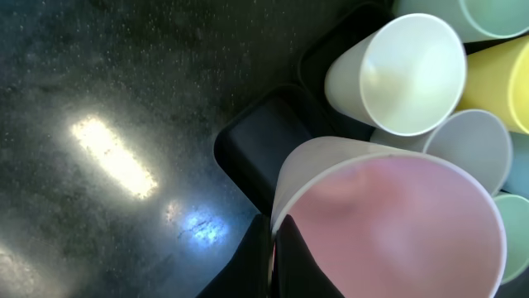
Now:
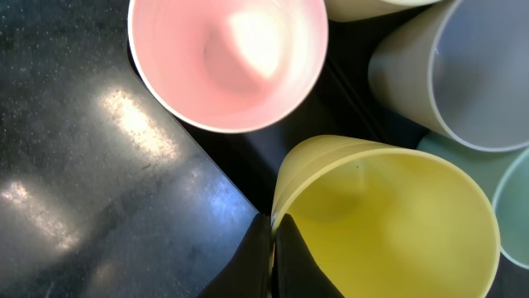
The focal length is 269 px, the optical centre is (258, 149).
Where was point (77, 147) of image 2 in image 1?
[148, 213]
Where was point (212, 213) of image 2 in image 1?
hidden
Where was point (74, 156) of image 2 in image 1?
[145, 219]
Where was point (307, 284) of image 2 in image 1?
on the gripper
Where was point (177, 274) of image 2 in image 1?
out of view
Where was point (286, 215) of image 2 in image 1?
on the gripper
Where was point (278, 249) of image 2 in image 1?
on the gripper
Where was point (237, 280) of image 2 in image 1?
on the gripper
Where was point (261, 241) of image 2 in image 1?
on the gripper
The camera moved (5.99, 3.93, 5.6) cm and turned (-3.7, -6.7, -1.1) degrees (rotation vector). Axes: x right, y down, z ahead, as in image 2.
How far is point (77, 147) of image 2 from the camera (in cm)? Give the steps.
In image 1: (148, 213)
Lens distortion: small
Corrected for the turn = (148, 213) rotated by (3.7, 6.7, 1.1) degrees = (183, 191)
Shift in x = 183 - 77 = 106 px
Pixels from centre = 183 - 258 = -75 px
Depth = (focal length * move right - pixels from centre * move ahead) / shift = (269 * 5.99 - (-75) * 5.6) / 106 = (1611.31 - (-420)) / 106 = 2031.31 / 106 = 19.2 cm
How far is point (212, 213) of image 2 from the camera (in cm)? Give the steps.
In image 1: hidden, so can't triangulate
Estimated depth ≈ 20.4 cm
